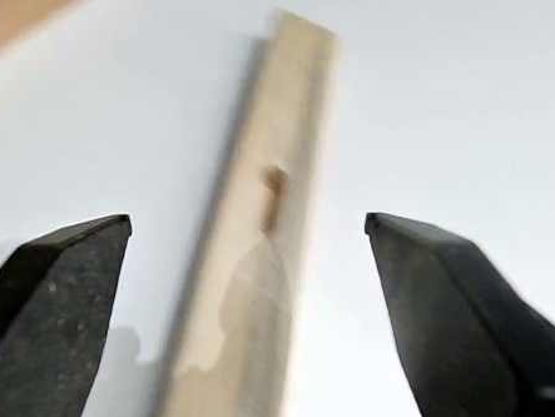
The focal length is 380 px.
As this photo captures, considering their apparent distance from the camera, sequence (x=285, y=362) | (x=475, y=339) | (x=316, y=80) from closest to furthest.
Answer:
(x=475, y=339) < (x=285, y=362) < (x=316, y=80)

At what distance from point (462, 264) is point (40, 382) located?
2.90 inches

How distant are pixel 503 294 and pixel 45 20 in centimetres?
22.4

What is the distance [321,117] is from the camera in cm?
16.5

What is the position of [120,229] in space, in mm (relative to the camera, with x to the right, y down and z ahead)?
(-39, 5, 92)

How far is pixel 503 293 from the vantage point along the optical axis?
62mm

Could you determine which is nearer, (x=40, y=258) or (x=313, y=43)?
(x=40, y=258)

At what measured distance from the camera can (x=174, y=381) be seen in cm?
11.2

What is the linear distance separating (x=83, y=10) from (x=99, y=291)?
0.175 meters

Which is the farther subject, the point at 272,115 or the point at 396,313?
the point at 272,115

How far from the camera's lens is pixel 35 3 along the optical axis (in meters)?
0.181

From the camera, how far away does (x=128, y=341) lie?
0.129m

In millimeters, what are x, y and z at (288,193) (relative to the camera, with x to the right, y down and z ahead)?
(4, -6, 146)

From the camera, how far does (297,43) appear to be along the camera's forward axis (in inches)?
7.17

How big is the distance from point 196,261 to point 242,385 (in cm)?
5.0

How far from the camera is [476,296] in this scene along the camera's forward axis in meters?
0.062

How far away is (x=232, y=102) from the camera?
0.182 meters

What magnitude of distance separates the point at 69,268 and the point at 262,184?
0.278 feet

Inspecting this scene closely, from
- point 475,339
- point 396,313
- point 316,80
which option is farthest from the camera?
point 316,80

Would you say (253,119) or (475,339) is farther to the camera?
(253,119)

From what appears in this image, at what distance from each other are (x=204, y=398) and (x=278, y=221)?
0.205 feet

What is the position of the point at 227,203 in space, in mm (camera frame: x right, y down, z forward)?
(-19, -2, 139)

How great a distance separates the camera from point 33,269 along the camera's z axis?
64 mm
